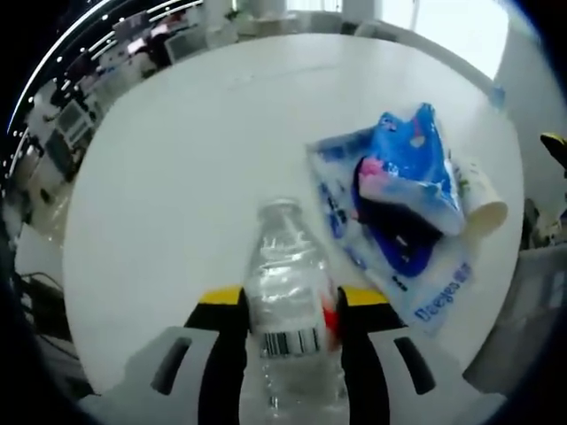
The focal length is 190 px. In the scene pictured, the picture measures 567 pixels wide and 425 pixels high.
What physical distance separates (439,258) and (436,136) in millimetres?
117

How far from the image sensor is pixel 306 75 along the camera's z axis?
0.33 meters

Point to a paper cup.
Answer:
(483, 201)

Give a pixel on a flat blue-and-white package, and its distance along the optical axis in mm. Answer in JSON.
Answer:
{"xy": [425, 283], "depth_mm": 125}

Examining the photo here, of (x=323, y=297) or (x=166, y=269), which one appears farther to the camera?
(x=166, y=269)

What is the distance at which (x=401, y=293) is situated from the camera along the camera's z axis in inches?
4.76

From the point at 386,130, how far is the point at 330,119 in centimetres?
9.3

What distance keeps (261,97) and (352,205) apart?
240mm

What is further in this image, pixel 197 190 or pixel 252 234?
pixel 197 190

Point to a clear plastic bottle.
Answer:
(285, 292)

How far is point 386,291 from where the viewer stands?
12.4 centimetres

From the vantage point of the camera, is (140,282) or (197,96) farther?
(197,96)

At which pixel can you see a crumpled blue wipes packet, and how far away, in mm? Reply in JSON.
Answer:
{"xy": [407, 164], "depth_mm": 135}

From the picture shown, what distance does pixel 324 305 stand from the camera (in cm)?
8.3

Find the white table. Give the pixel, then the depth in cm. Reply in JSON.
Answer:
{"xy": [196, 150], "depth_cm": 21.6}

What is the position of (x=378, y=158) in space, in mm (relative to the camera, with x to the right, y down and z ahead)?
(76, -43, 146)

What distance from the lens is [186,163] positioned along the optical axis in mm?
206

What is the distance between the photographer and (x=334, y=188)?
0.552ft

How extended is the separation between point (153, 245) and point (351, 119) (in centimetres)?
29.7

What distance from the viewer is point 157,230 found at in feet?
0.53

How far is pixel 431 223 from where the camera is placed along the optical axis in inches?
4.54

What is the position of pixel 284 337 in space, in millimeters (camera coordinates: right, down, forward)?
(-3, 64, 76)
